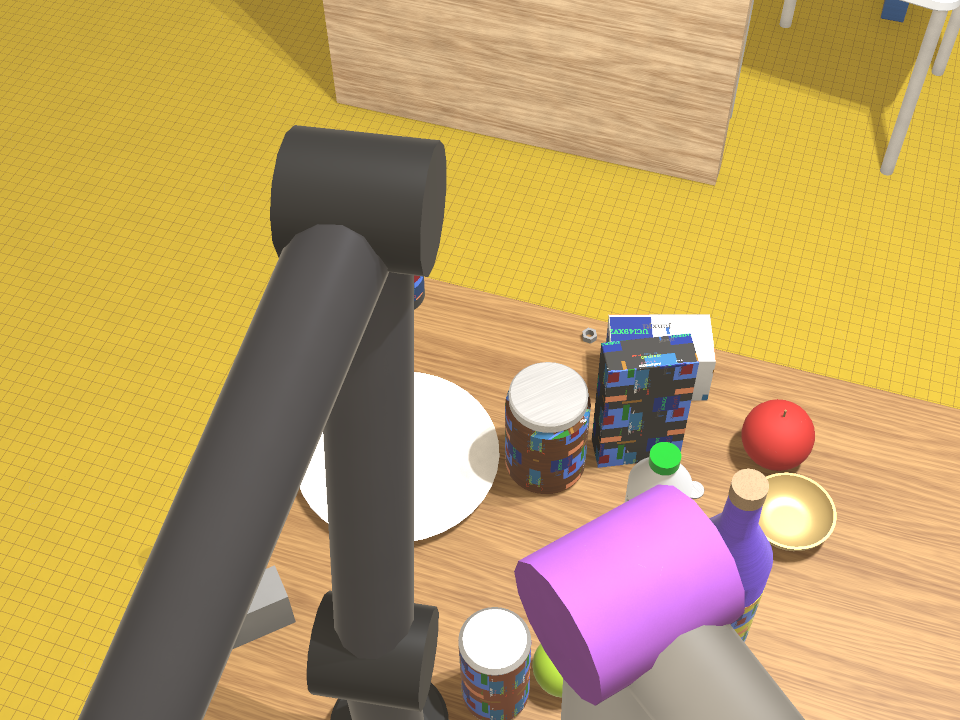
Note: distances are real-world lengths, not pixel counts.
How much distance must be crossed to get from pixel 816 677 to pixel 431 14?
1.77 meters

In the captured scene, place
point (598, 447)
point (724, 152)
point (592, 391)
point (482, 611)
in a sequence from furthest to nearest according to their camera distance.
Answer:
point (724, 152)
point (592, 391)
point (598, 447)
point (482, 611)

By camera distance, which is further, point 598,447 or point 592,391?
point 592,391

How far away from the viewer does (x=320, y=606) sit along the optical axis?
1.01 metres

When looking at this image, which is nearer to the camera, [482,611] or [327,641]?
[327,641]

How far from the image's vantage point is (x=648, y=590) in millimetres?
655

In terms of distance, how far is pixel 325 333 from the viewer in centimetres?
73.0

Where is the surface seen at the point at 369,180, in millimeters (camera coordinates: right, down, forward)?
(-66, -107, 734)

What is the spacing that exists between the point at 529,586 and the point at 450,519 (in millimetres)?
624

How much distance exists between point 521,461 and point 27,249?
5.528 feet

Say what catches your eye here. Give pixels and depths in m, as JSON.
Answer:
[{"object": "jar", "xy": [546, 427], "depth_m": 1.243}, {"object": "bowl", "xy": [796, 512], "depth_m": 1.321}]

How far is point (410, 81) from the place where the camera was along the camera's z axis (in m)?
2.75

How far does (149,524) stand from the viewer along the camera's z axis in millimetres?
2201

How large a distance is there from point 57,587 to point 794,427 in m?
1.38

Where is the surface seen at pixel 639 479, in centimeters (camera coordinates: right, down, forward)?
(15.5, 11.6, 119.9)

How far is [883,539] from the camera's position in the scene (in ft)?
4.28

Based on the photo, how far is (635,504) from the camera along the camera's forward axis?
0.70 metres

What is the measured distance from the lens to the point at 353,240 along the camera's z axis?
0.74 meters
